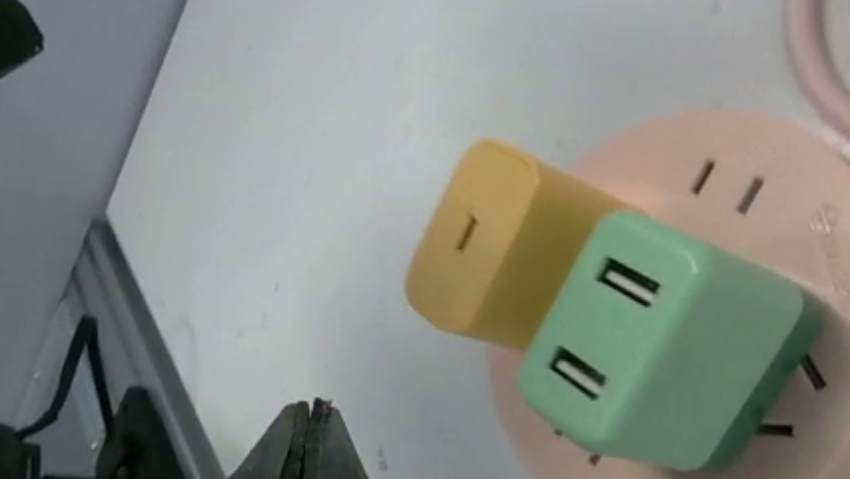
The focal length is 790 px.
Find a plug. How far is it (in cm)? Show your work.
Location: (511, 224)
Opposite edges: (466, 334), (547, 167)
Apparent size = √((547 - 466)² + (334 - 167)²) = 186 px
True size ≈ 3.9 cm
Depth = focal length × true size / apparent size = 790 × 3.9 / 186 = 16.6 cm
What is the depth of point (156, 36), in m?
0.56
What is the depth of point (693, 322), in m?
0.13
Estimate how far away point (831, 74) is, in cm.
18.4
